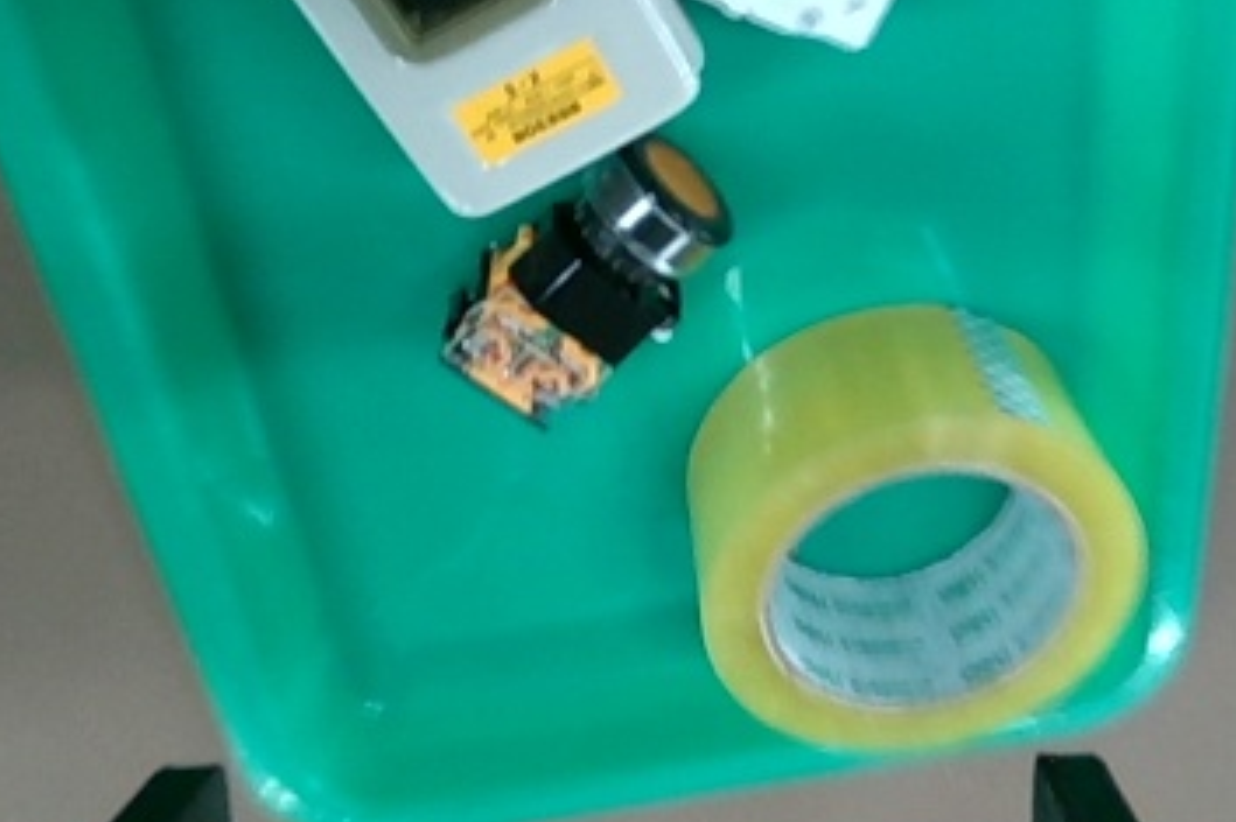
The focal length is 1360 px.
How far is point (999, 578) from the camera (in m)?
0.374
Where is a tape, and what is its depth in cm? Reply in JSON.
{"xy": [919, 659], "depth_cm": 36.9}
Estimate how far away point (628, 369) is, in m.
0.348
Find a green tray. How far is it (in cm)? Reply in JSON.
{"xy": [428, 592], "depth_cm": 37.6}
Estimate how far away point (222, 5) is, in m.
0.286
